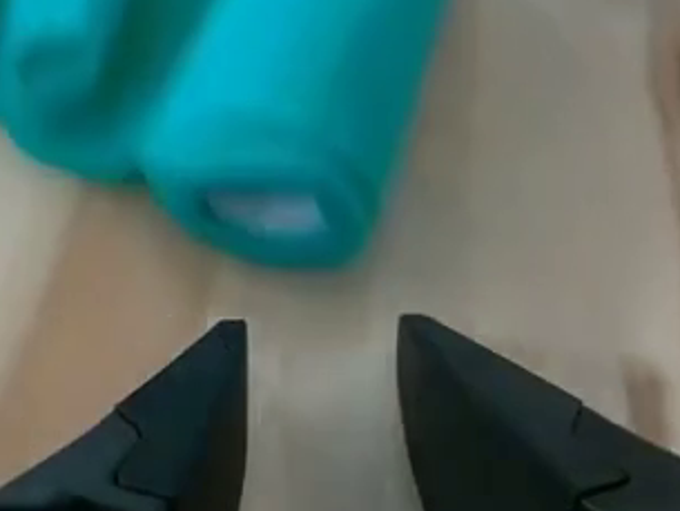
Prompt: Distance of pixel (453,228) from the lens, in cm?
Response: 14 centimeters

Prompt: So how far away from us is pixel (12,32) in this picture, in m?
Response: 0.13 meters

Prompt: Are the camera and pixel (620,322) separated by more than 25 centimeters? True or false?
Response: false

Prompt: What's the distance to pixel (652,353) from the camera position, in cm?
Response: 13 centimeters

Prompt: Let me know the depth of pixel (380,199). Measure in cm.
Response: 11 centimeters

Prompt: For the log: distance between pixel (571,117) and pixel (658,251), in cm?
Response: 3 centimeters

